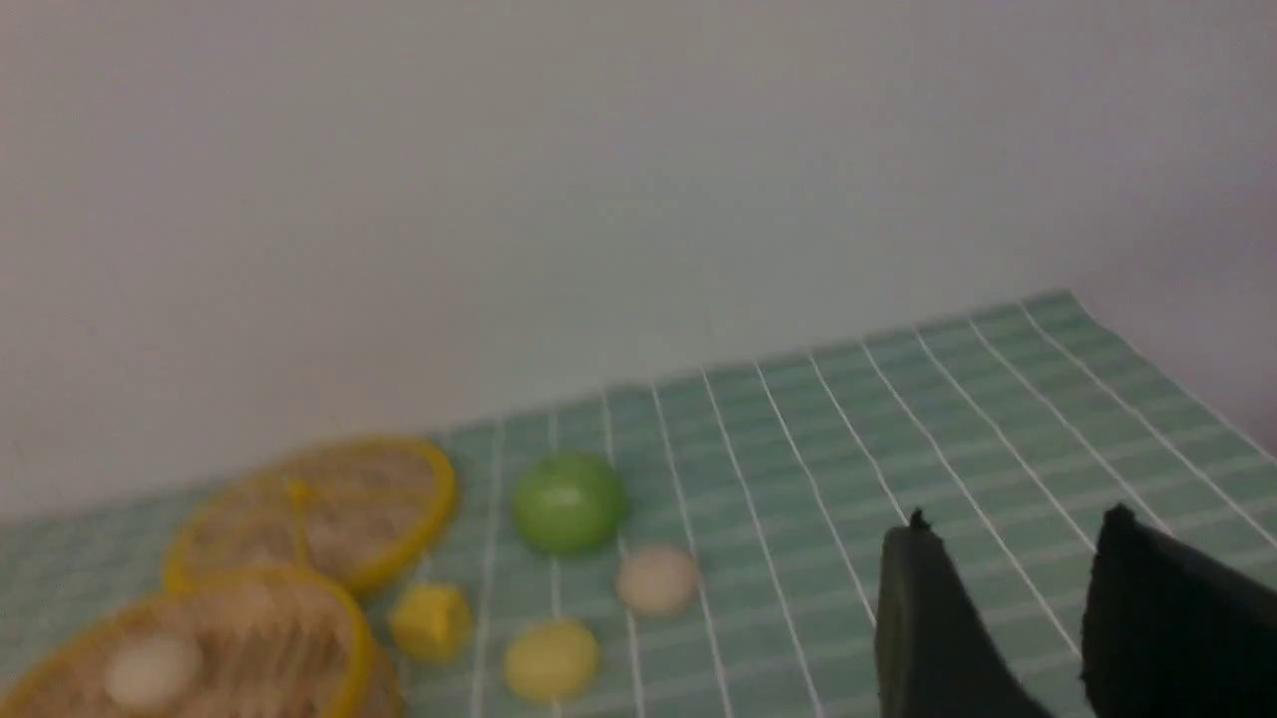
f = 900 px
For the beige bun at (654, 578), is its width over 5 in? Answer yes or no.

No.

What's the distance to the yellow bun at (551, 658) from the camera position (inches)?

21.1 in.

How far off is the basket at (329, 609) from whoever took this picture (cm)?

57.6 cm.

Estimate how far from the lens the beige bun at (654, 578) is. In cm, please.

58.2 cm.

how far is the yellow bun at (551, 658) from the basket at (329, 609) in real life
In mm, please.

152 mm.

